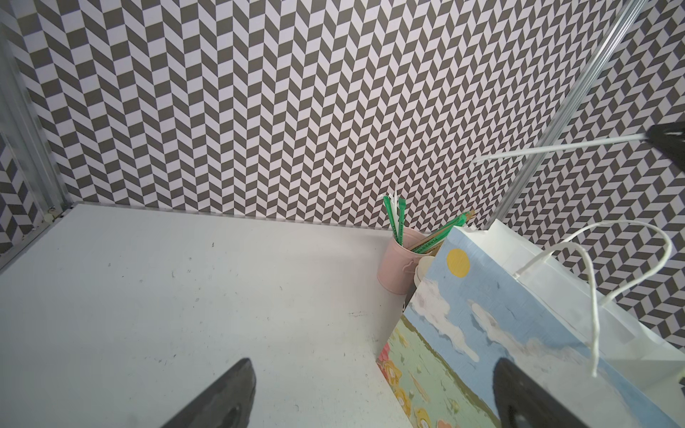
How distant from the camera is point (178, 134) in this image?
0.490 m

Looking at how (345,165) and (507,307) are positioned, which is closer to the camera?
(507,307)

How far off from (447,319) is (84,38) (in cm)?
68.8

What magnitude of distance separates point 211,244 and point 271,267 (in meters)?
0.133

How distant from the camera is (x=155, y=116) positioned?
464 mm

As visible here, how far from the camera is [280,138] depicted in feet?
1.813

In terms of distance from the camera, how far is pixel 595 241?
685 mm

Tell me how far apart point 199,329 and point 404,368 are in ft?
1.030

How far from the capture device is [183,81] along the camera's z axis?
1.475ft

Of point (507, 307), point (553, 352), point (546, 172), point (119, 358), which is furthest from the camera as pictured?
point (546, 172)

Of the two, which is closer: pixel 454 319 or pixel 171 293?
pixel 454 319

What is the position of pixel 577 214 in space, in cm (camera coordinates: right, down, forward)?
(63.5, -5.9, 72.4)

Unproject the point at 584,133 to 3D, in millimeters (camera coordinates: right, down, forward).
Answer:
(652, -286, 718)

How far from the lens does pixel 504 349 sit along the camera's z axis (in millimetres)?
235

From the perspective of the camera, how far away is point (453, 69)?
0.588 metres

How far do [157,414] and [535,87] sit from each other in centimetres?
102.3

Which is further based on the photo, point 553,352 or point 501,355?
point 501,355

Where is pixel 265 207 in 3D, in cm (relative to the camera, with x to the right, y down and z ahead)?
(-26.8, -6.2, 62.8)

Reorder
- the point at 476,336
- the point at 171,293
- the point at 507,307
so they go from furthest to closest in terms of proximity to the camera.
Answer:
1. the point at 171,293
2. the point at 476,336
3. the point at 507,307

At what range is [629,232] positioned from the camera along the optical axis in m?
0.624

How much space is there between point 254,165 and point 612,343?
2.191ft

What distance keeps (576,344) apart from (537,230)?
0.768 metres

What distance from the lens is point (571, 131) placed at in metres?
0.751
